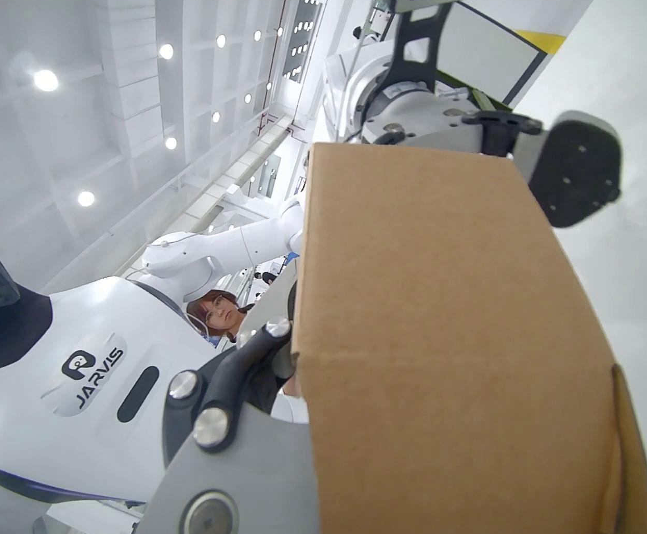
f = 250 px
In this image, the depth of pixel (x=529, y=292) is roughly 6.5cm.
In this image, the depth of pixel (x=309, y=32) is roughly 492.3cm.
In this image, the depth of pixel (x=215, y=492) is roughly 4.9cm.
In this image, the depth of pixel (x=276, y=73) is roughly 555.2cm.
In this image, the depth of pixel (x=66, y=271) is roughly 348.6cm.
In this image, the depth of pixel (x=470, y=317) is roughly 6.1cm.
